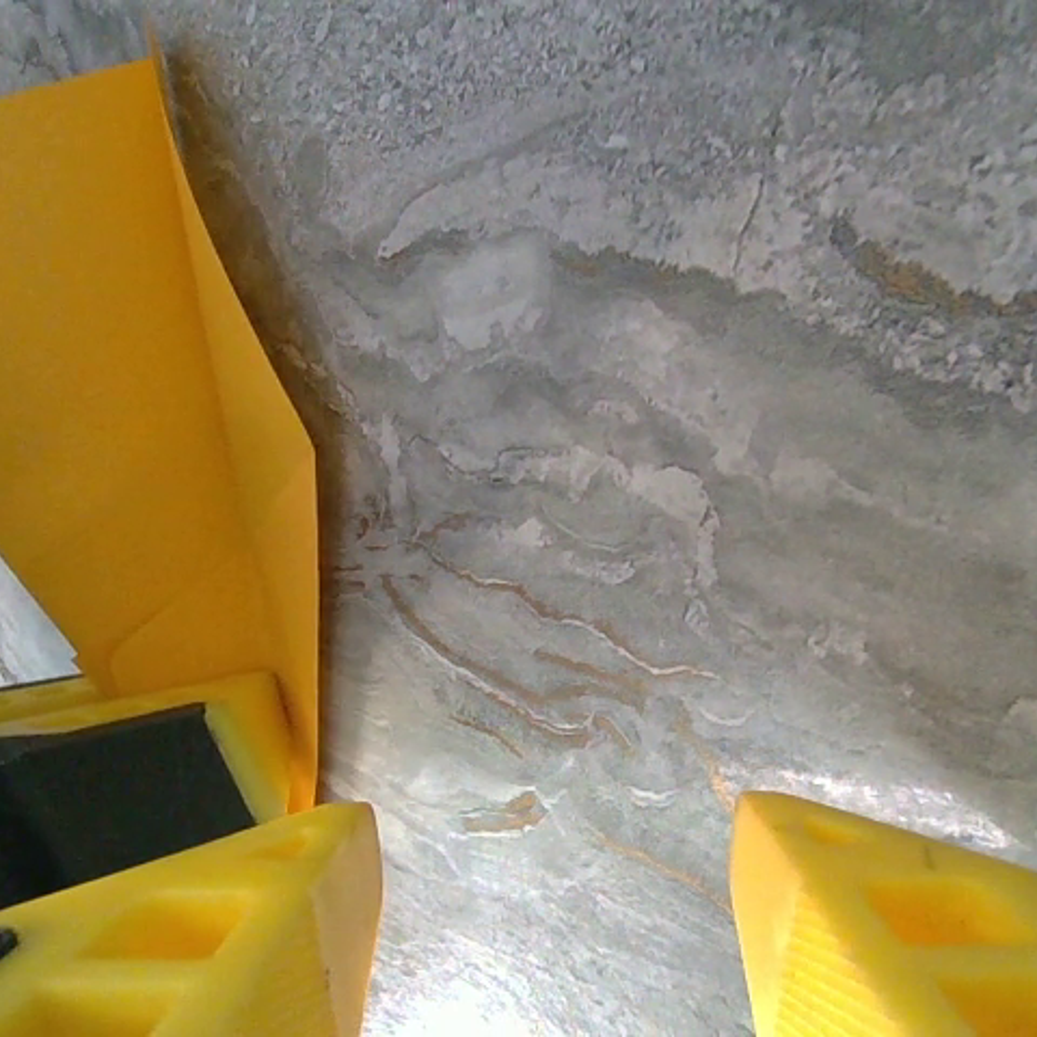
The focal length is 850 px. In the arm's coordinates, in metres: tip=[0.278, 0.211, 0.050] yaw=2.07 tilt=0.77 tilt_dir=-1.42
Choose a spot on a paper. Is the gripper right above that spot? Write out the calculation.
Paper: pixel (57, 340)
Going straight down, the gripper lands at: (724, 729)
Offset right in the image ~ -0.133 m
Offset up in the image ~ 0.058 m
Image right, in the arm's axes = (cos(yaw), sin(yaw)) = (cos(2.07), sin(2.07)) = (-0.479, 0.878)
Image up, in the arm's axes = (-sin(yaw), cos(yaw)) = (-0.878, -0.479)
Move = offset right * image right + offset up * image up = -0.133 * (-0.479, 0.878) + 0.058 * (-0.878, -0.479) = (0.013, -0.145) m
Goal = tip + move = (0.278, 0.211) + (0.013, -0.145) = (0.291, 0.066) m
Length of the move = sqrt(0.013**2 + (-0.145)**2) = 0.146 m
Lined up (within 0.02 m)? 0.146 >= 0.02, so no
